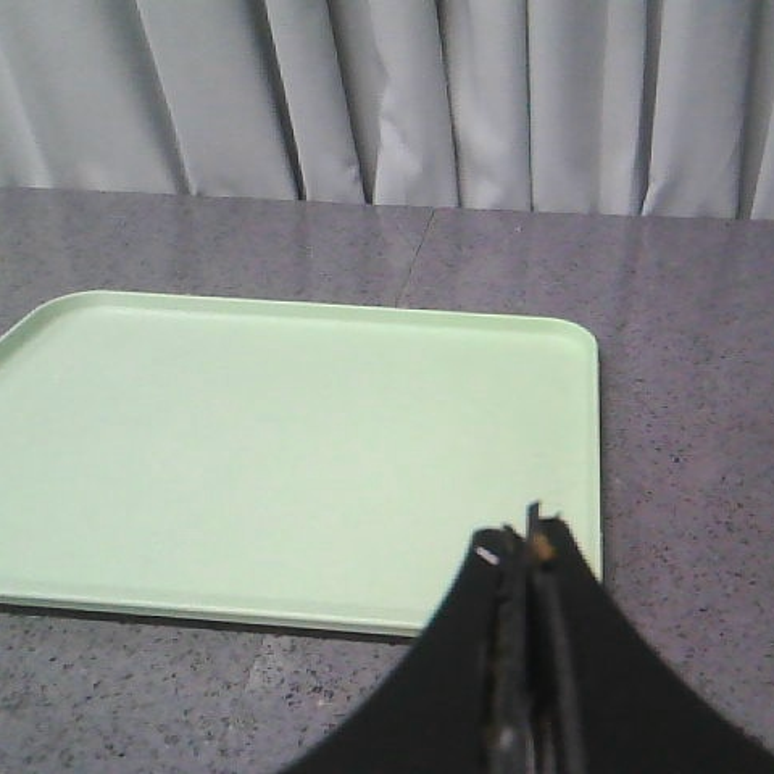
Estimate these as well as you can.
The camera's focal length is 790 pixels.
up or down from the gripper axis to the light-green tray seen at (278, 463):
down
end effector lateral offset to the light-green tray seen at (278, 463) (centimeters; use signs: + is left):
+13
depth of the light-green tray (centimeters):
42
